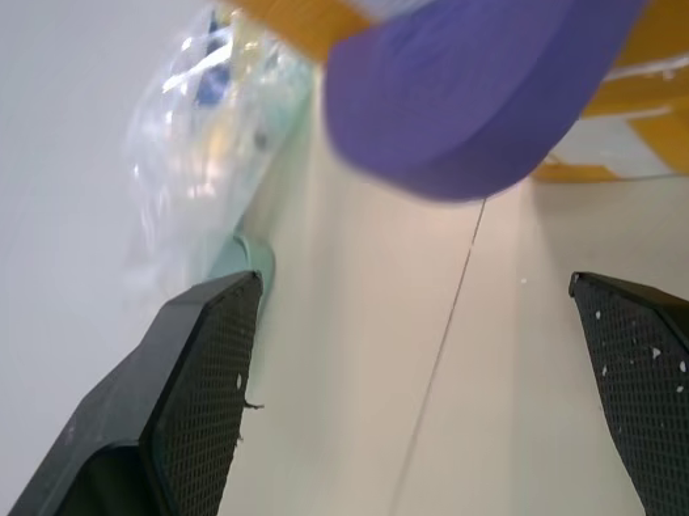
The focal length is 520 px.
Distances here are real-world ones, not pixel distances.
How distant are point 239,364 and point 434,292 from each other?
0.428ft

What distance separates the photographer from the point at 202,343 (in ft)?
0.234

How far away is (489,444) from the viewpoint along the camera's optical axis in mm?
189

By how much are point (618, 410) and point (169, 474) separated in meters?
0.069

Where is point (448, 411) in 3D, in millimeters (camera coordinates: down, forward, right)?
(59, 197, 40)

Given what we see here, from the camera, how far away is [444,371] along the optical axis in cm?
20.0

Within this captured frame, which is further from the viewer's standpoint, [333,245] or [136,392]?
[333,245]

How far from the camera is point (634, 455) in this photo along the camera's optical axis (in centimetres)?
7.7

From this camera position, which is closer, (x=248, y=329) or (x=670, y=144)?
(x=248, y=329)

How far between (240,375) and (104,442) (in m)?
0.031

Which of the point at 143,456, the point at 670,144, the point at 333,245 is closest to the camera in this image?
the point at 143,456

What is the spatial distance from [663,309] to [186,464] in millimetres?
70

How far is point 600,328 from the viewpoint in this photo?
0.299ft

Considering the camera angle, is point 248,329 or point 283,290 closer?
point 248,329

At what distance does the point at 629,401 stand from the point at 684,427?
13mm

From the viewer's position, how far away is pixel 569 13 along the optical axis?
5.9 centimetres

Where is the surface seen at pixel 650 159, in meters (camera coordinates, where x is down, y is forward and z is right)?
(-0.027, 0.135, 0.084)

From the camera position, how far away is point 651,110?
112 mm

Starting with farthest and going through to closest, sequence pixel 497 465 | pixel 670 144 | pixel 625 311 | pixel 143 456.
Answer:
pixel 497 465, pixel 670 144, pixel 625 311, pixel 143 456

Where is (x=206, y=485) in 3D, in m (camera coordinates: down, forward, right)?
(0.031, 0.072, -0.019)

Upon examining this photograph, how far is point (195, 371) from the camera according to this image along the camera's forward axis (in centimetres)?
6.9

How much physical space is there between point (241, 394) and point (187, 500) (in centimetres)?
2.3

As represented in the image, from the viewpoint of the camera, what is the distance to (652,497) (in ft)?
0.236
